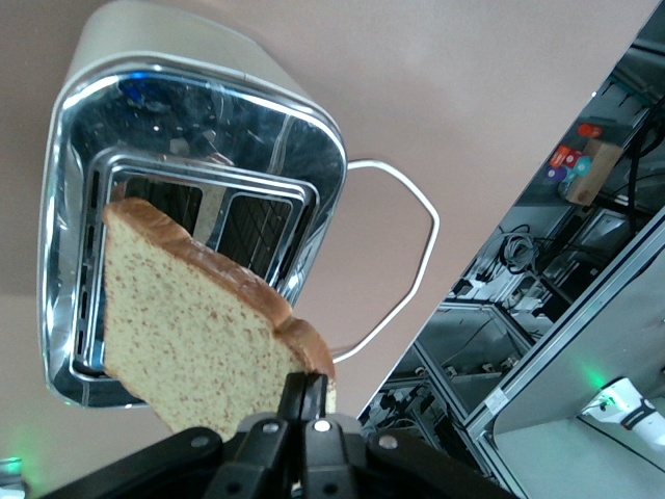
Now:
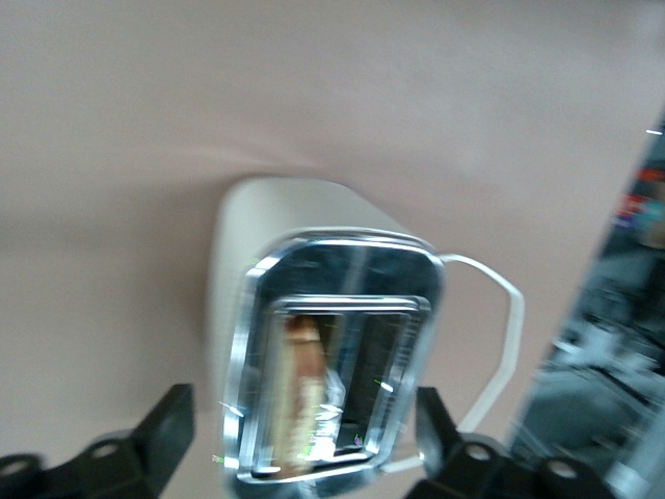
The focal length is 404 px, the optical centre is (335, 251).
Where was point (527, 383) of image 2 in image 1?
[428, 307]
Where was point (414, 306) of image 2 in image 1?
[303, 195]
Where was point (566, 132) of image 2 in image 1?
[525, 43]
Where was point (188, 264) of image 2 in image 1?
[34, 108]
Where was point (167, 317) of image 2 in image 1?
[6, 175]
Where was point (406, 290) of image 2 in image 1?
[294, 173]
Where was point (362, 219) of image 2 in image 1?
[249, 68]
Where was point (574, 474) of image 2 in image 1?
on the gripper
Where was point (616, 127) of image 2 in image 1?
[576, 51]
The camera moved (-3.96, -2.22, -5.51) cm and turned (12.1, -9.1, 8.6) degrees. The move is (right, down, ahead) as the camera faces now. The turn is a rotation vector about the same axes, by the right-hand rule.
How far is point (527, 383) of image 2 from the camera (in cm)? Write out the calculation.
Match in image 1: (428, 307)
Lens distortion: small
With the camera's turn undone = (428, 307) rotated by (-12.1, 9.1, -8.6) degrees = (521, 382)
Parallax in x = 521 − 527 = -6 px, too small to triangulate
Depth ≈ 69.0 cm
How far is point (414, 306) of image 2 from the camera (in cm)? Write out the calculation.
Match in image 1: (303, 195)
Lens distortion: small
With the camera's turn undone = (303, 195) rotated by (-12.1, 9.1, -8.6) degrees = (366, 281)
Parallax in x = 366 − 414 = -48 px
Pixels from centre = 366 − 335 = 31 px
Depth = (focal length × move right − pixels from centre × move ahead) ÷ parallax = (404 × (-3.96) − 31 × (-5.51)) ÷ (-48) = (-1599.84 − (-170.81)) ÷ (-48) = -1429.03 ÷ (-48) = 29.8 cm
